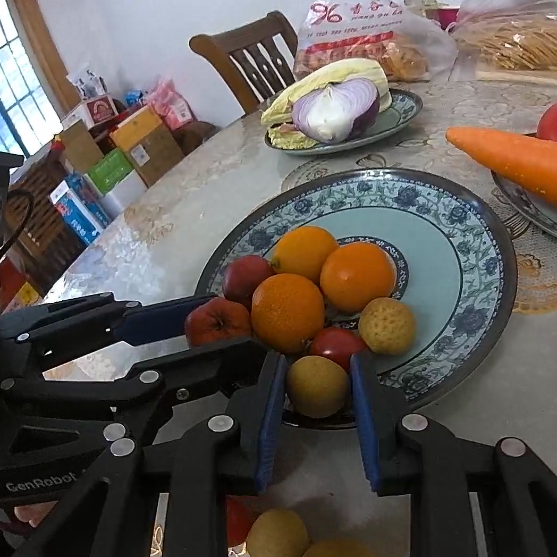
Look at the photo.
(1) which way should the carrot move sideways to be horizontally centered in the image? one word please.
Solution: left
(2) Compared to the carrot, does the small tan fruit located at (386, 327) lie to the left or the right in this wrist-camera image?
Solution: left
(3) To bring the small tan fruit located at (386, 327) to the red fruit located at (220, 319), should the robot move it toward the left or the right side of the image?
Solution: left
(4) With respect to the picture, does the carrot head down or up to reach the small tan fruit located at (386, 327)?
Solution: down
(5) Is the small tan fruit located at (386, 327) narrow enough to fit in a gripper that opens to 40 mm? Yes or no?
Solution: yes
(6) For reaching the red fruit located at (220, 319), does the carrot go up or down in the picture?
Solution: down
